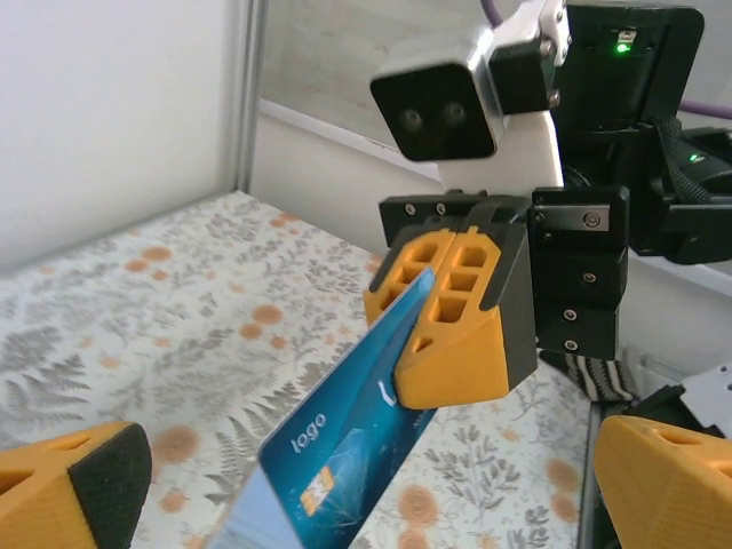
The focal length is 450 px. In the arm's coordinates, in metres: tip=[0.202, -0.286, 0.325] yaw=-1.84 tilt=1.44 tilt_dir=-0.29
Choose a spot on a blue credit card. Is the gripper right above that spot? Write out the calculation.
Blue credit card: pixel (328, 462)
Where the gripper would land: (337, 544)
Error right in the picture ≈ -0.006 m
Error up in the picture ≈ 0.013 m
Picture right, in the arm's axes = (cos(yaw), sin(yaw)) = (cos(-1.84), sin(-1.84)) = (-0.266, -0.964)
Picture up, in the arm's axes = (-sin(yaw), cos(yaw)) = (0.964, -0.266)
Move = error right * picture right + error up * picture up = -0.006 * (-0.266, -0.964) + 0.013 * (0.964, -0.266) = (0.014, 0.002) m
New position = tip + move = (0.202, -0.286) + (0.014, 0.002) = (0.216, -0.284) m
Distance to move = sqrt(0.014^2 + 0.002^2) = 0.014 m
Lined up (within 0.02 m)? 0.014 < 0.02, so yes
